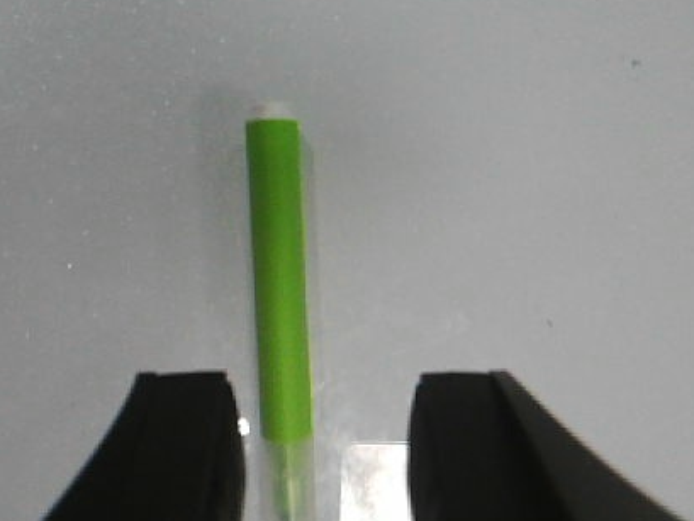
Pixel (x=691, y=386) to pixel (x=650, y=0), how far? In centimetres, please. 11.9 cm
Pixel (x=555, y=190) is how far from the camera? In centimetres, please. 26.1 cm
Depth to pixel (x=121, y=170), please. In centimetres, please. 24.9 cm
